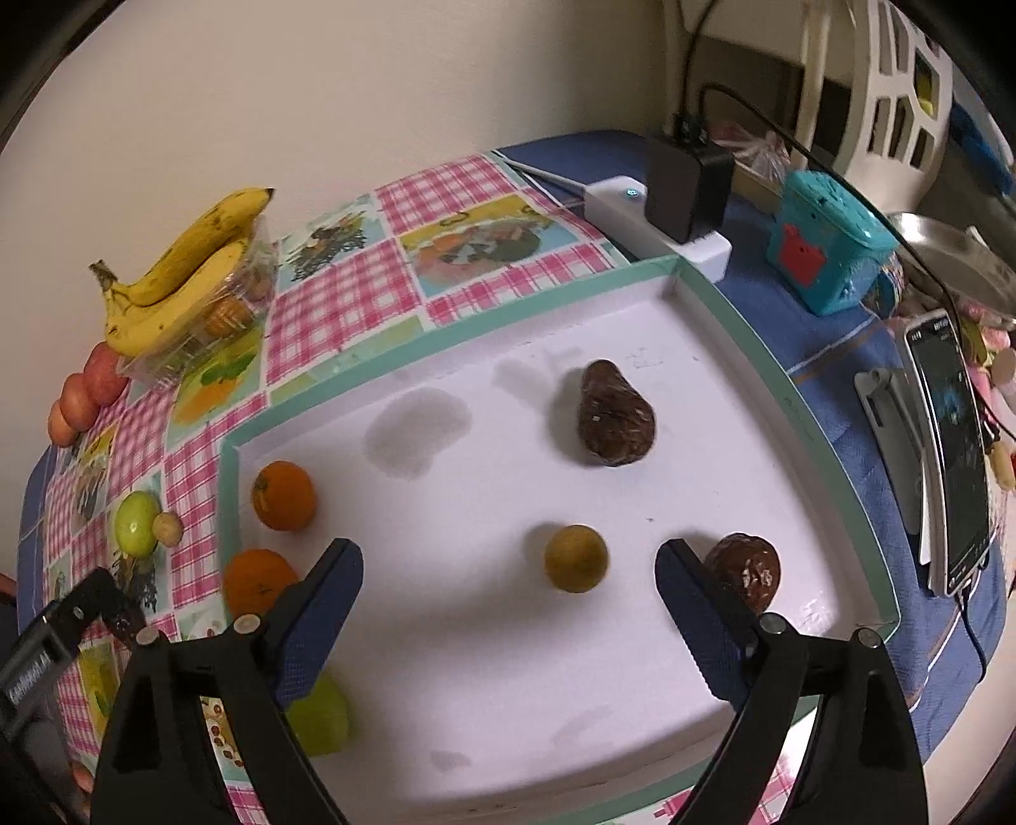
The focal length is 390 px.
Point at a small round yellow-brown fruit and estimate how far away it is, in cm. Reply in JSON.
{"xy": [576, 559], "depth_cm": 13.7}
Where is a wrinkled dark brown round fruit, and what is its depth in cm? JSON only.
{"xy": [745, 573], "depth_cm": 11.5}
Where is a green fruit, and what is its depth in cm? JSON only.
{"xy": [321, 721], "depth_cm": 11.2}
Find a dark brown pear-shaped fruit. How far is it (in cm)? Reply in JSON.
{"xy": [614, 414], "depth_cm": 15.1}
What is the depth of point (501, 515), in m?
0.169
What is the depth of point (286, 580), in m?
0.147
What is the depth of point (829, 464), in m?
0.131
